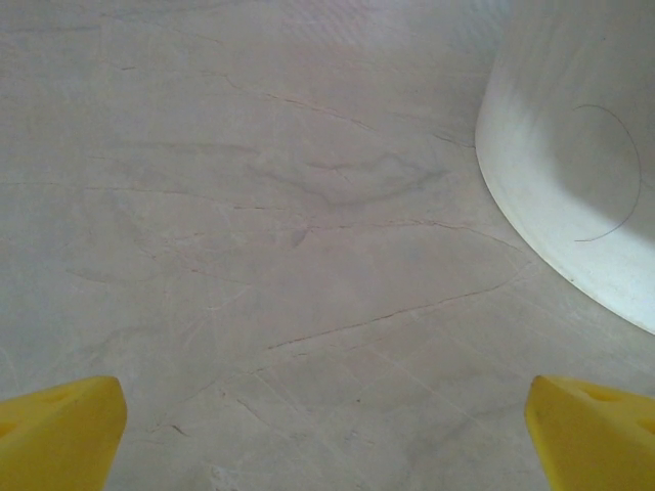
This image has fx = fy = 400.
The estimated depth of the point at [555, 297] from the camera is 0.164 meters.
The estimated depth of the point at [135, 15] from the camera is 0.303 meters.
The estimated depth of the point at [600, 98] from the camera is 0.129 meters.
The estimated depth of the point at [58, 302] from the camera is 0.160 meters.
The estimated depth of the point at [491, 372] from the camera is 0.146 meters.
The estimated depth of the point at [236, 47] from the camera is 0.277 meters.
